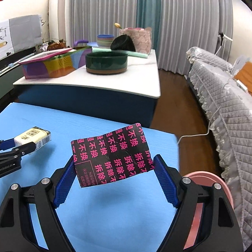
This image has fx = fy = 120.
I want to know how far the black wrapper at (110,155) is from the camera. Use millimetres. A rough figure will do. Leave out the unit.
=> 107
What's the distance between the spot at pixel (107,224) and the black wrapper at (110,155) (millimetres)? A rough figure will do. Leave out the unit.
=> 148
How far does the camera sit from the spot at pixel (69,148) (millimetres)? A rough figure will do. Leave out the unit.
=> 254
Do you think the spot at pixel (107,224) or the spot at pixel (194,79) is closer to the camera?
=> spot at pixel (107,224)
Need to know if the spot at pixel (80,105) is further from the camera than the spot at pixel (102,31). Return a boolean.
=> False
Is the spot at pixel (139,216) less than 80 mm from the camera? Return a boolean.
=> False
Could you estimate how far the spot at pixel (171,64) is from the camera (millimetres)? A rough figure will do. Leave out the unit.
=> 1756
